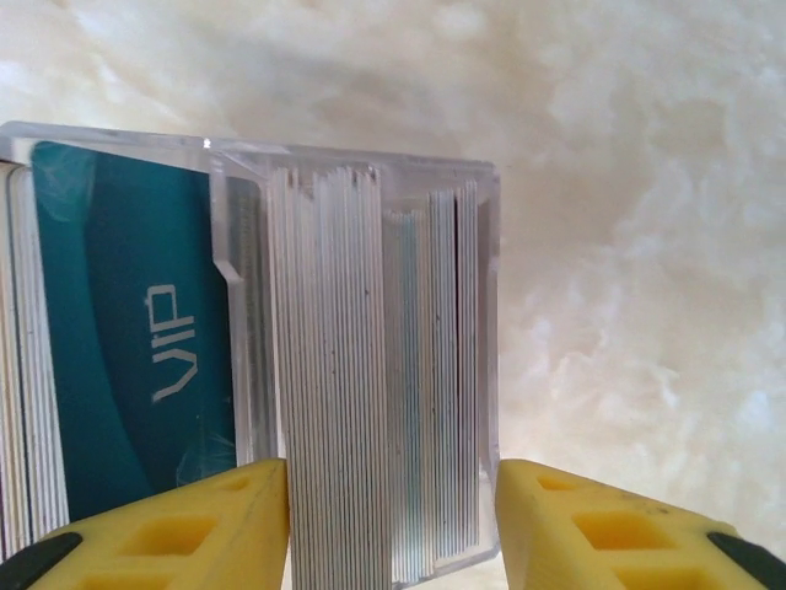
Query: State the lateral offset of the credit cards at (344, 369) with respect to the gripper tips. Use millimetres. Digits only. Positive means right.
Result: -10
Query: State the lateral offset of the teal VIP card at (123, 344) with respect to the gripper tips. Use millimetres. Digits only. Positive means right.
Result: -48
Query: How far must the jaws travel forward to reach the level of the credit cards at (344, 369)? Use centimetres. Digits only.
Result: 1.1
